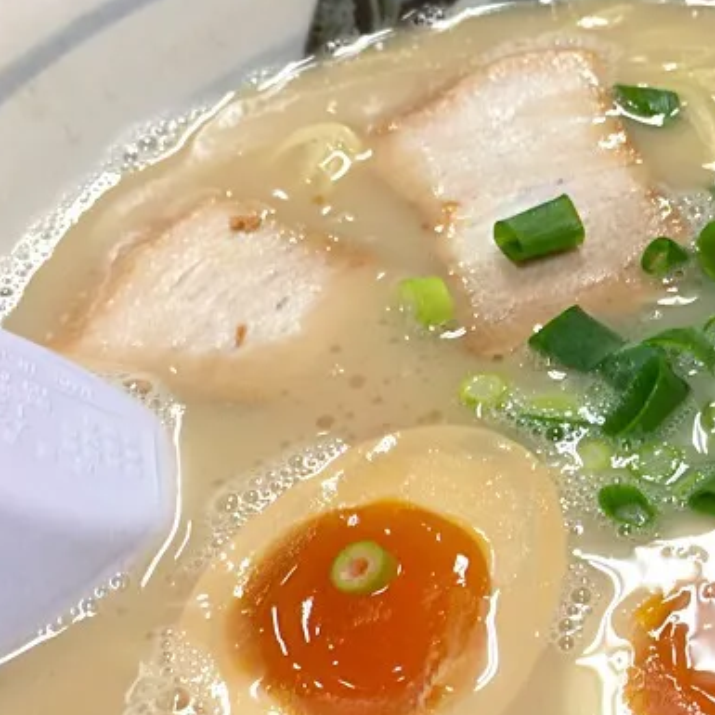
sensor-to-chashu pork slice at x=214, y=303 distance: 273 mm
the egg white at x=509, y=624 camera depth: 239 mm
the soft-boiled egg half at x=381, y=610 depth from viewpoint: 237 mm
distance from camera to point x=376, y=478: 254 mm
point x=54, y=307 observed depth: 279 mm
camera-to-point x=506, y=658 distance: 236 mm
